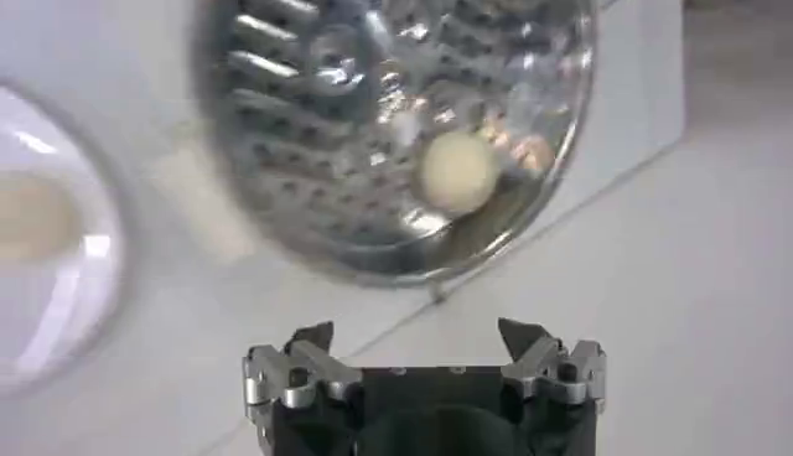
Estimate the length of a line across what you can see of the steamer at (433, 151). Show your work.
Physical span ~ 26.8 cm
Edges: (219, 151), (573, 151)
Span in pixels = 573 - 219 = 354 px
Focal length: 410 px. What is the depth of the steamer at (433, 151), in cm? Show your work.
Distance = focal length * physical span / span in pixels = 410 * 26.8 / 354 = 31.0 cm
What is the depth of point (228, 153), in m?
0.265
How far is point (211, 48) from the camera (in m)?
0.263
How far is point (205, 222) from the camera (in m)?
0.435
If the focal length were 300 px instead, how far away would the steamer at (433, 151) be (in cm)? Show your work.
Distance = focal length * physical span / span in pixels = 300 * 26.8 / 354 = 22.7 cm
